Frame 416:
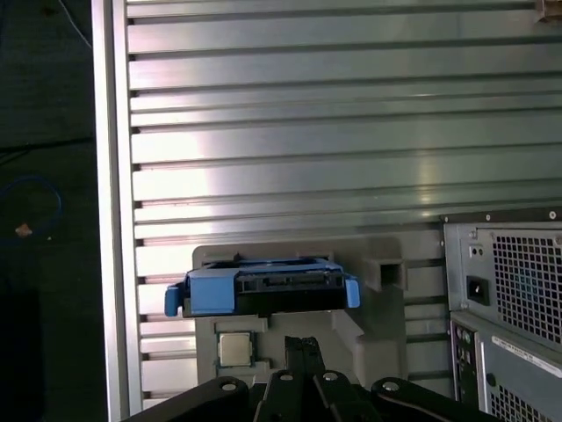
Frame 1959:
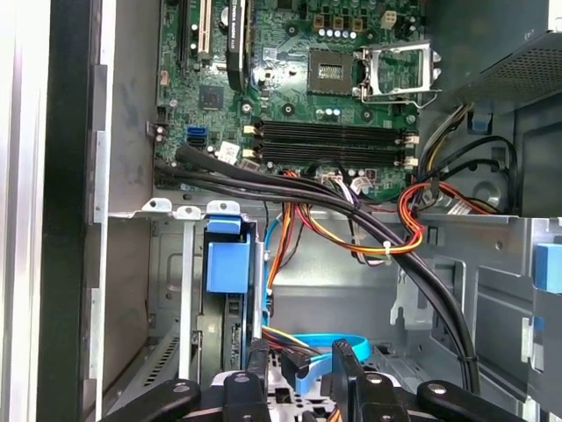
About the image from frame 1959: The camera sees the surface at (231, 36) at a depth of 25.2 cm.
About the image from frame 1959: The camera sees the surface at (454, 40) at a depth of 28.6 cm.
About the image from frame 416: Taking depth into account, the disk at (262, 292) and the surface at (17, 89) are 142.1 cm apart.
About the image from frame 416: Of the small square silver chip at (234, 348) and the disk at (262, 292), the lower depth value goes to the disk.
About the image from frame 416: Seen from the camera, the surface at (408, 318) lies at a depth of 36.9 cm.
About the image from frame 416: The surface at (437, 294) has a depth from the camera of 36.9 cm.
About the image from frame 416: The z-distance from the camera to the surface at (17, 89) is 119.3 cm.
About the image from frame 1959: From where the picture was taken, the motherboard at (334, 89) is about 32.5 cm away.
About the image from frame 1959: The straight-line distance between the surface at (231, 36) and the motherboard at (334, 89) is 11.3 cm.
